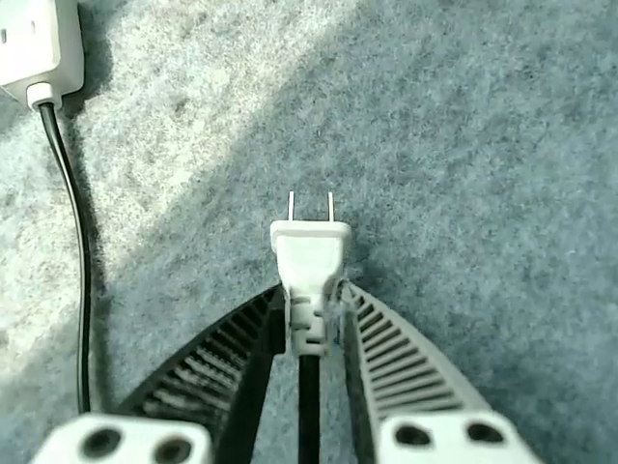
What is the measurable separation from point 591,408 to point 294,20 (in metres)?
0.174

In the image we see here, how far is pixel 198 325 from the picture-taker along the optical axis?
148mm

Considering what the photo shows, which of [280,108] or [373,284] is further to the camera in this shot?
[280,108]

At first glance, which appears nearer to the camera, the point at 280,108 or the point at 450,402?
the point at 450,402

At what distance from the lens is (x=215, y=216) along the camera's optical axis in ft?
0.524

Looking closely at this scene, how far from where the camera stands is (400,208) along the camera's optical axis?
0.503 ft

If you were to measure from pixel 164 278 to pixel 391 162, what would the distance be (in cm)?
9.1

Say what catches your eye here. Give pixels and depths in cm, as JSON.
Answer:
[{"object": "white outlet socket", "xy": [38, 46], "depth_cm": 16.9}, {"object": "white two-prong plug", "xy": [309, 253], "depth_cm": 12.8}]

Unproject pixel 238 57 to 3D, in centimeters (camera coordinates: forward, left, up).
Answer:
(18.0, 2.9, 7.2)

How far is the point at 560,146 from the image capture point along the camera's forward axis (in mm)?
153

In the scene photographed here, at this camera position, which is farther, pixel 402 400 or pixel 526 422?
pixel 526 422

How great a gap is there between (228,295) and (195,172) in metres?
0.050

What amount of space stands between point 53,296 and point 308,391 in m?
0.104

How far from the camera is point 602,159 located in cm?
15.0

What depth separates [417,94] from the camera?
16.6 cm

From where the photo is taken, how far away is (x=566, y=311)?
13.6cm

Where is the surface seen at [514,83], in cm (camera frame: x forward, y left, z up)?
(16.3, -7.6, 5.5)

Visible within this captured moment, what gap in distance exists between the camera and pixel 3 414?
0.147 metres
